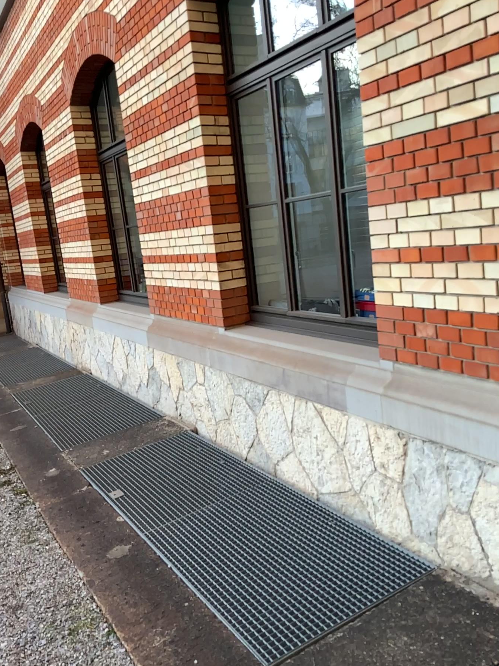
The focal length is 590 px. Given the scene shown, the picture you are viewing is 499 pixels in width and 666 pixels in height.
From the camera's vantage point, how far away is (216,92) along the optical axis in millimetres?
4279

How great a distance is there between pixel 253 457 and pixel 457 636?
206cm

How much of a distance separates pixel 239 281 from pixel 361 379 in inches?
65.0

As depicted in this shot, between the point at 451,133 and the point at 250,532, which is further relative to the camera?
the point at 250,532

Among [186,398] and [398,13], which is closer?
[398,13]

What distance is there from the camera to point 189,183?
15.0 ft

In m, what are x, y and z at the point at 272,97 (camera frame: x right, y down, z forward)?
(0.18, -1.77, 4.39)

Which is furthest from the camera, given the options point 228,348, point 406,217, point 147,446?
point 147,446

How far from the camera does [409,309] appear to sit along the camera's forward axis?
2798 millimetres

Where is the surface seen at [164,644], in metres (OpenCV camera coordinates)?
(-0.35, 1.27, 2.46)

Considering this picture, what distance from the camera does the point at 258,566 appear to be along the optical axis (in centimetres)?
290

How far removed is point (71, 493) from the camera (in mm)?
4035

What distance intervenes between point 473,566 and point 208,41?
374cm

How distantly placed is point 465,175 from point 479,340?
2.24ft

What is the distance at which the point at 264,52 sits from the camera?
3.83 m

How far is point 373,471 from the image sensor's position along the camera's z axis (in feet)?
10.2

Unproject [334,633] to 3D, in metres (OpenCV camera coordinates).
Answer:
(0.34, 1.19, 2.37)

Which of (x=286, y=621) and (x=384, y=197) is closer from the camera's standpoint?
(x=286, y=621)

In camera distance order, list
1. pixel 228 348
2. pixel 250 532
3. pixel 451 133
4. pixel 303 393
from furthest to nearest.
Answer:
pixel 228 348 > pixel 303 393 > pixel 250 532 > pixel 451 133

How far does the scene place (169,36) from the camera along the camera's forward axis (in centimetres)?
447

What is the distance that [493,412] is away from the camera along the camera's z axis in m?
2.43

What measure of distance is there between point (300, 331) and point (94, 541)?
1788 mm

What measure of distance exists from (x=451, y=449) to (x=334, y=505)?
3.27 feet
